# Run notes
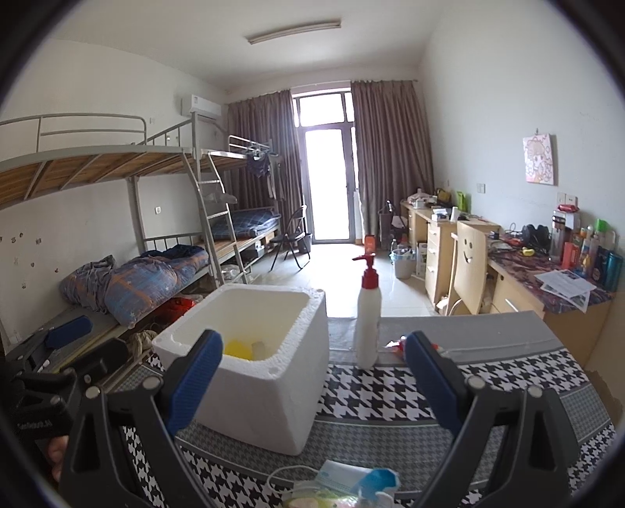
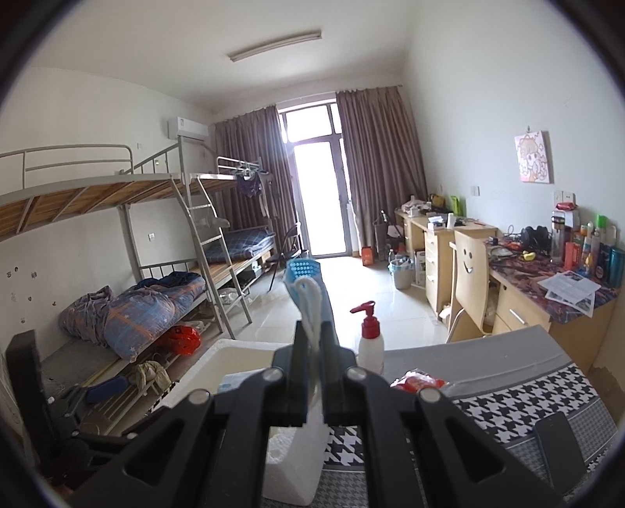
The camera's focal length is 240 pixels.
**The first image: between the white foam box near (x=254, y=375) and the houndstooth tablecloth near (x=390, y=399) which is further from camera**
The houndstooth tablecloth is further.

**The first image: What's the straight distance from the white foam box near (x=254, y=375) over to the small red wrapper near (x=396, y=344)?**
Roughly 0.31 m.

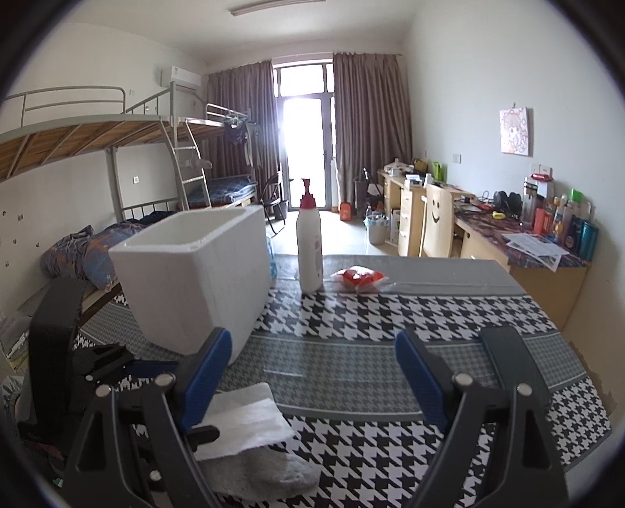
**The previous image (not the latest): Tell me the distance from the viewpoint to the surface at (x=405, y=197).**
About 3.40 m from the camera.

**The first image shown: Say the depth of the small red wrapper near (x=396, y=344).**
Close to 0.41 m.

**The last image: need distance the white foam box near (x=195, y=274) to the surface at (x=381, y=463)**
It's about 0.25 m.

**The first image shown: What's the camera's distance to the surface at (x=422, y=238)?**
Roughly 2.44 m.

